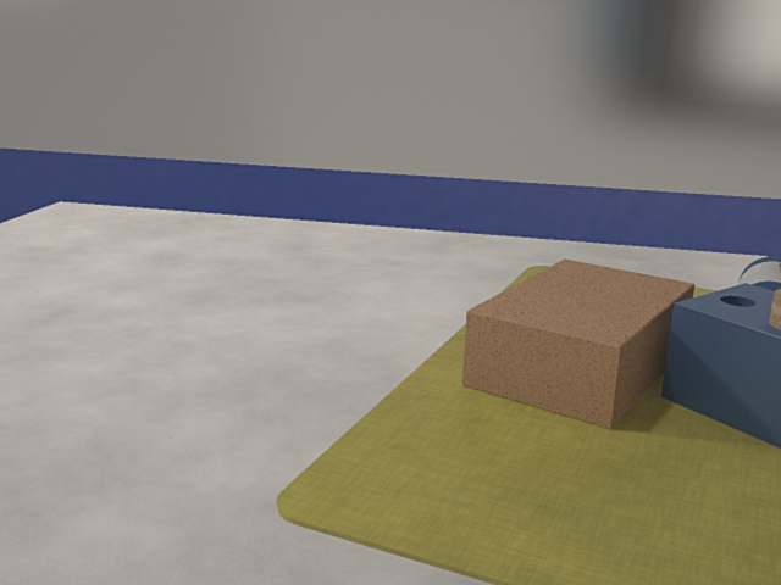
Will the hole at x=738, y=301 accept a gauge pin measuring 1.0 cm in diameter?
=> yep
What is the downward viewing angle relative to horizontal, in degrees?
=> 18
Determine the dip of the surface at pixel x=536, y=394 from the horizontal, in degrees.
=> 90
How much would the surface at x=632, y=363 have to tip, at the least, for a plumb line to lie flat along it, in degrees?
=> 0
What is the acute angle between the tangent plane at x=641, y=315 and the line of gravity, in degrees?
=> 90
